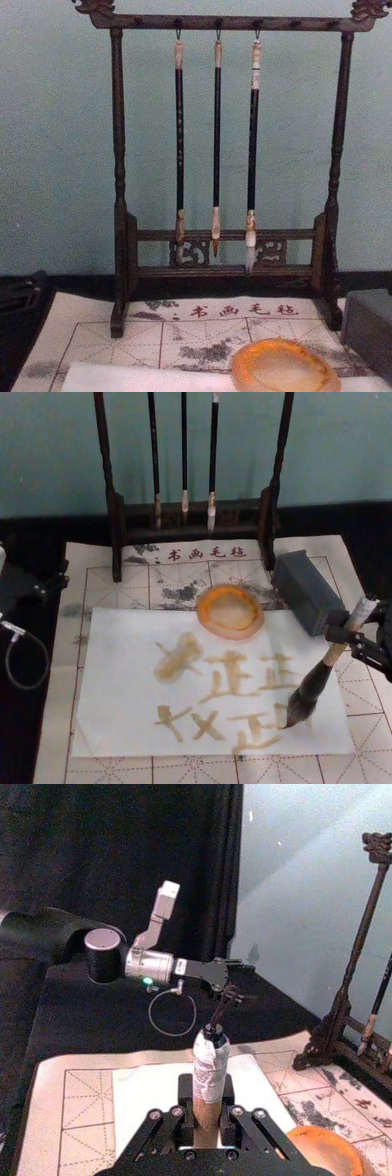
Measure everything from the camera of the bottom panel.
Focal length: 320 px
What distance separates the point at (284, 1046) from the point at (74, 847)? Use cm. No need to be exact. 79
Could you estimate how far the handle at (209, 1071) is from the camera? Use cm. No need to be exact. 12
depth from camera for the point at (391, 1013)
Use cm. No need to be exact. 57
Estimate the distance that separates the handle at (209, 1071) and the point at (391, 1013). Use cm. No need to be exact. 57
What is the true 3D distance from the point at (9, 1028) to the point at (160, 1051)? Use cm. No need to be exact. 66
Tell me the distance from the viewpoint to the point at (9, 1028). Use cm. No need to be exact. 97
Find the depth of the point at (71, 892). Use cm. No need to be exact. 96
